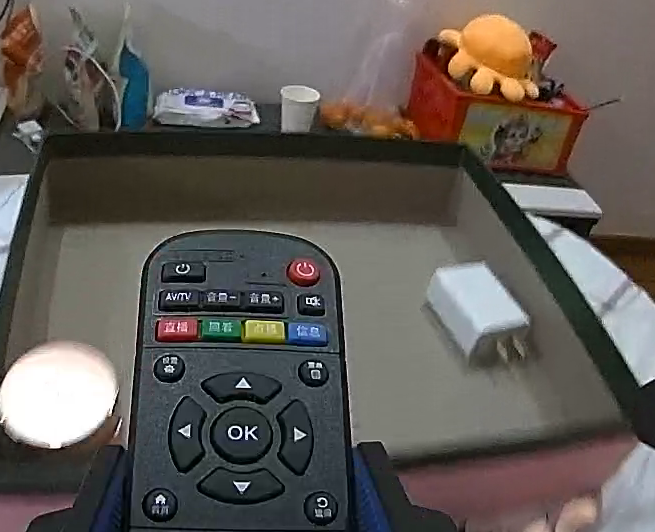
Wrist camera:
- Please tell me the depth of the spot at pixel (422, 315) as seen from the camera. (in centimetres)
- 34.7 cm
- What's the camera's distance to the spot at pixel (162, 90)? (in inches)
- 46.2 in
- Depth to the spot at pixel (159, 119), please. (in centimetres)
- 109.3 cm
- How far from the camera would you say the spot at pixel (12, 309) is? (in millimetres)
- 233 mm
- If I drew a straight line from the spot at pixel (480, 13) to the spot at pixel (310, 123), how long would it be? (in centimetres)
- 46.3 cm
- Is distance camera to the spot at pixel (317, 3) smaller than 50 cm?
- nope
